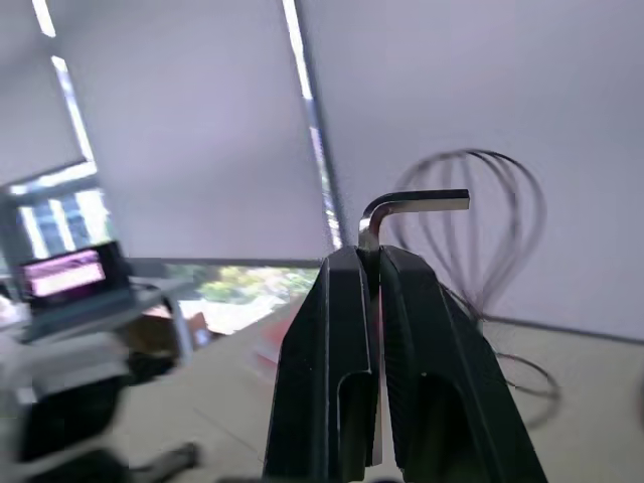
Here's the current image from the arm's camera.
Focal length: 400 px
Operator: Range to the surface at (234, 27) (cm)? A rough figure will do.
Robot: ~89 cm
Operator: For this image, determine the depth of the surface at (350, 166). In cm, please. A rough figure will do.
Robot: ~82 cm
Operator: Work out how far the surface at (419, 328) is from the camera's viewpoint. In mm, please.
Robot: ~67 mm
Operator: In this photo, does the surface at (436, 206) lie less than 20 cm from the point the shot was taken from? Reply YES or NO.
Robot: YES
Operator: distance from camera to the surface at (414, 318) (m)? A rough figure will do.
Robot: ~0.07 m
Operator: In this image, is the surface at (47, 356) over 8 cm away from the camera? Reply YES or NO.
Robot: YES
